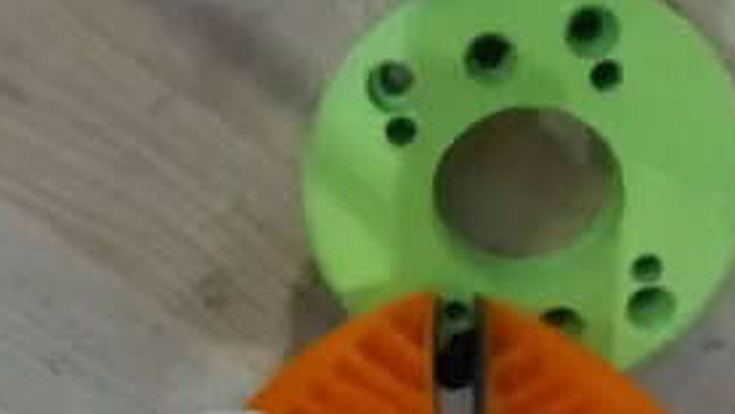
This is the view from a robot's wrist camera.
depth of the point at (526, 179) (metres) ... 0.206
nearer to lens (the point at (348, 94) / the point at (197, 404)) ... point at (348, 94)
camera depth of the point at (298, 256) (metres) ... 0.218
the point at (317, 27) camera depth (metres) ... 0.203
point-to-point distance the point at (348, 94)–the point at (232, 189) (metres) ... 0.038
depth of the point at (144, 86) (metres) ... 0.209
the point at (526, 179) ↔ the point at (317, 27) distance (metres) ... 0.054
